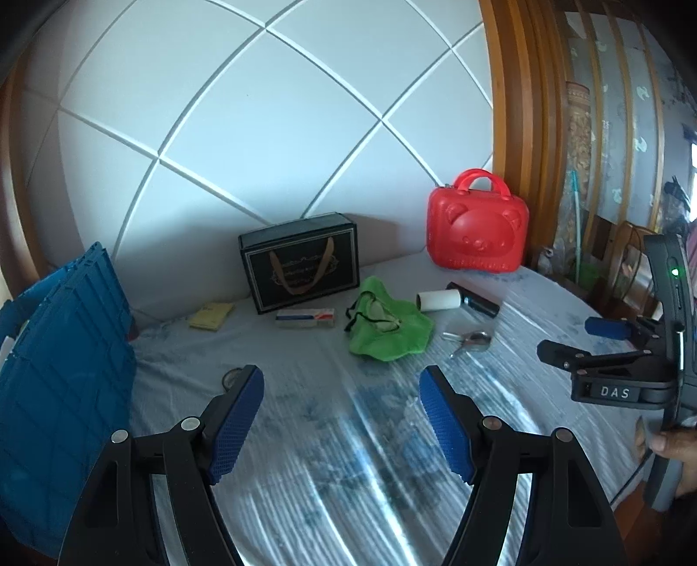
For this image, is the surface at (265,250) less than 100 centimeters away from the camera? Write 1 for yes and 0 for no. 1
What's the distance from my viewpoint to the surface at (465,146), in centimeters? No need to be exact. 76
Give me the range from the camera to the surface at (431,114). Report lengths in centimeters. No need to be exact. 66
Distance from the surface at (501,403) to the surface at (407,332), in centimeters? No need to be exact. 24
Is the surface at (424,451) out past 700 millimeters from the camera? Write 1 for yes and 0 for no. 0
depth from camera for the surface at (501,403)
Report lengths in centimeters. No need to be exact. 38
